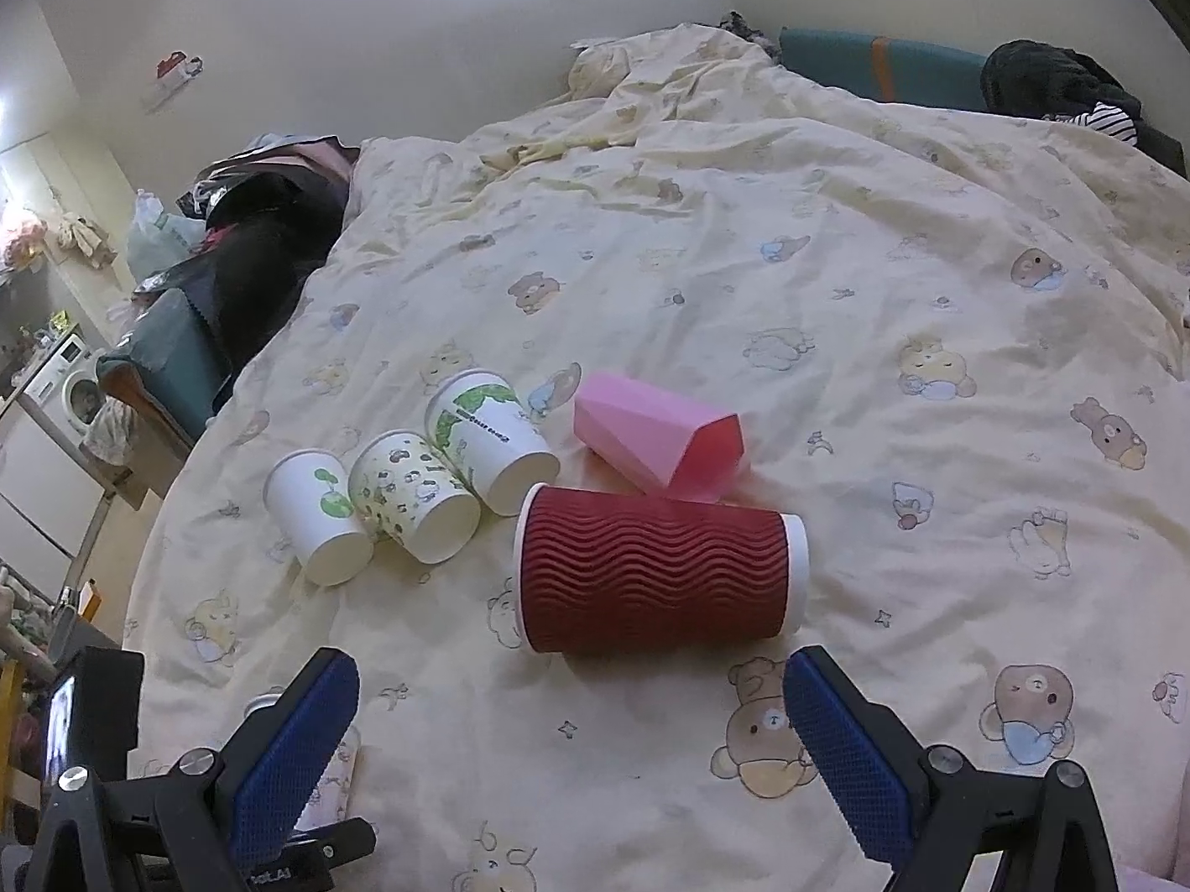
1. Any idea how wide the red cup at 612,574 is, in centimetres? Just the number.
7.1
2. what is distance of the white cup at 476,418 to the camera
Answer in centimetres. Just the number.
31.9
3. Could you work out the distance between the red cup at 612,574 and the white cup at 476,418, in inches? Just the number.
6.0
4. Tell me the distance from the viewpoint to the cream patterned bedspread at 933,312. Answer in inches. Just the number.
12.5
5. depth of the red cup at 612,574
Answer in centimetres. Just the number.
22.0
